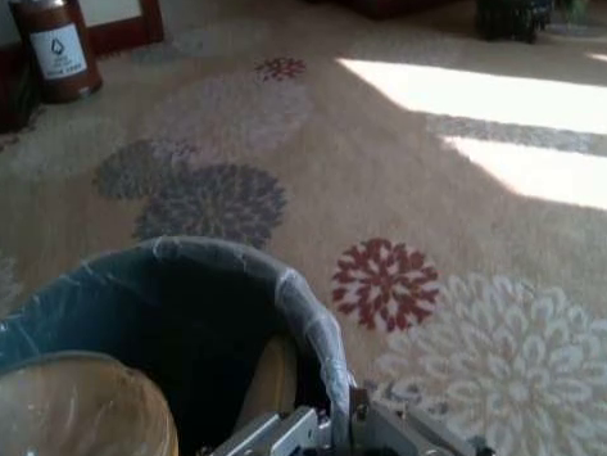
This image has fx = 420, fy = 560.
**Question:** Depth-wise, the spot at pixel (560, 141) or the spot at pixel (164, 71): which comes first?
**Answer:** The spot at pixel (560, 141).

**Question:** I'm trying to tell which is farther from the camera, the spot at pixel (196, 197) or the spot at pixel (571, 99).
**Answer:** The spot at pixel (571, 99).

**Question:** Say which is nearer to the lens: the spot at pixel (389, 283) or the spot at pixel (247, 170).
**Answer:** The spot at pixel (389, 283).

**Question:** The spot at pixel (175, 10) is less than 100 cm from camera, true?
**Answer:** No.

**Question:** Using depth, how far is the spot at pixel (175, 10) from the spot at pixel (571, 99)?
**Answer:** 193.3 cm.

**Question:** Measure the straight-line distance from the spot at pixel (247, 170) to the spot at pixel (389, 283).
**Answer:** 50.1 cm.

